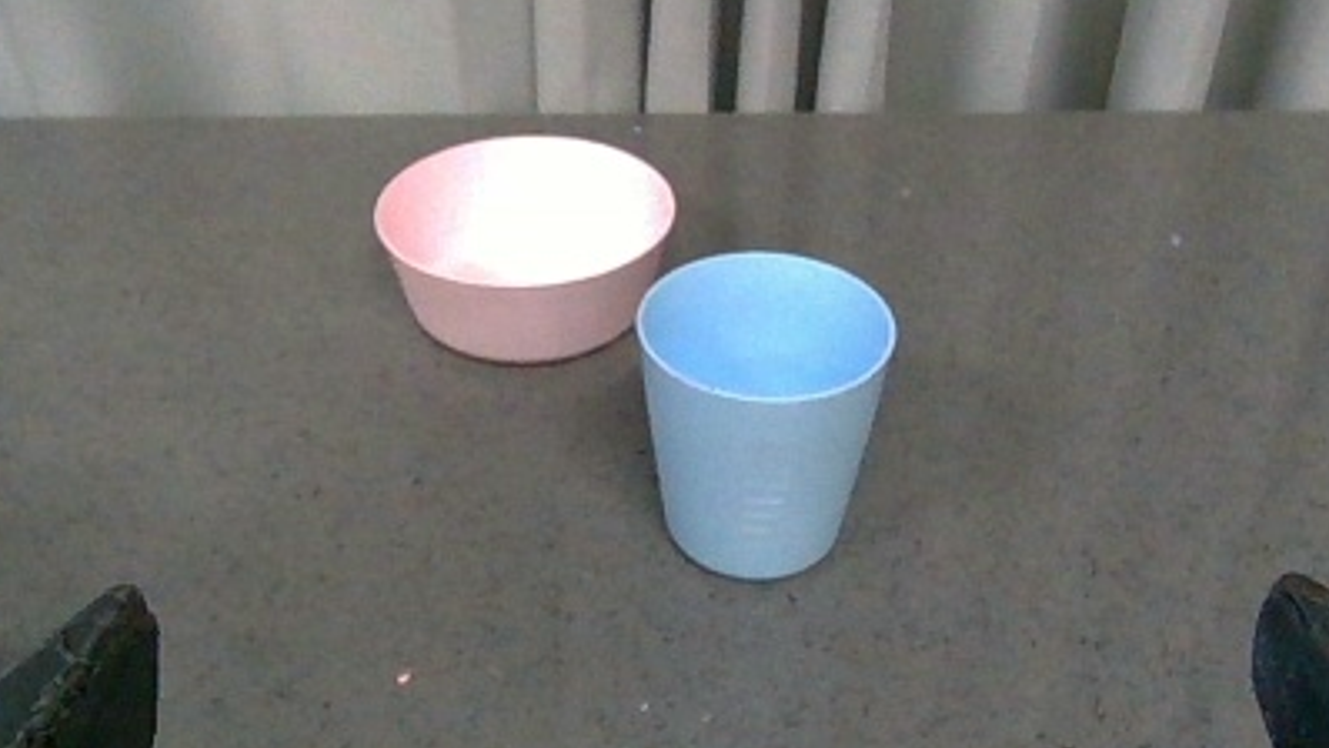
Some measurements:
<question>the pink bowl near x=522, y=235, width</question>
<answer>About 11.6 centimetres</answer>
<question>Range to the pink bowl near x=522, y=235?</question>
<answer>About 58.9 centimetres</answer>
